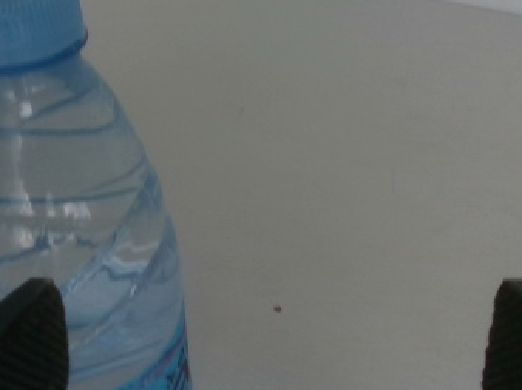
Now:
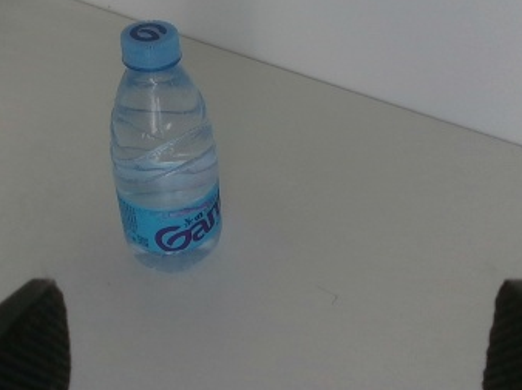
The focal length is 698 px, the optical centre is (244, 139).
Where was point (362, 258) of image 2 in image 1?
[267, 82]
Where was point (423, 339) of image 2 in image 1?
[328, 136]
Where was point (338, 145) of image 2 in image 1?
[246, 7]
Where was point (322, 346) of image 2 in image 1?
[222, 144]
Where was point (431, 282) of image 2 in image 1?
[336, 96]
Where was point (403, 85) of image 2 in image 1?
out of view
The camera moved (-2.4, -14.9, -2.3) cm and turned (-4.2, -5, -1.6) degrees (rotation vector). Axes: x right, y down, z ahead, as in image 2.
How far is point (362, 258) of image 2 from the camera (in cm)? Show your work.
Same point in image 1: (267, 82)
Lens distortion: small
Without the rotation = (267, 82) rotated by (4.2, 5, 1.6) degrees = (331, 31)
Parallax in y = 31 - 258 = -227 px
Pixels from centre = 31 - 139 = -108 px
Depth = (focal length · move down - pixels from centre · move ahead) / parallax = (698 · (-14.9) - (-108) · (-2.3)) / (-227) = (-10400.2 - 248.4) / (-227) = -10648.6 / (-227) = 46.9 cm
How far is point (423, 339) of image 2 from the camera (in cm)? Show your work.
Same point in image 1: (328, 136)
Lens distortion: small
Without the rotation = (328, 136) rotated by (4.2, 5, 1.6) degrees = (392, 88)
Parallax in y = 88 - 339 = -251 px
Pixels from centre = 88 - 139 = -51 px
Depth = (focal length · move down - pixels from centre · move ahead) / parallax = (698 · (-14.9) - (-51) · (-2.3)) / (-251) = (-10400.2 - 117.3) / (-251) = -10517.5 / (-251) = 41.9 cm
